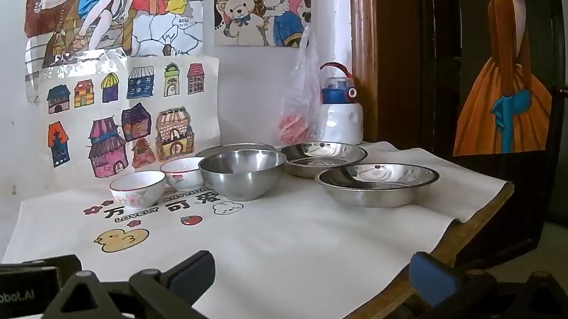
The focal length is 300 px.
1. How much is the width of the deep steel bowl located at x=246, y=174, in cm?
about 10.9 cm
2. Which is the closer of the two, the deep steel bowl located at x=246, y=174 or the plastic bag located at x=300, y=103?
the deep steel bowl
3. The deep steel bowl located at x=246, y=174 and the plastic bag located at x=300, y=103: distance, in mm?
about 303 mm
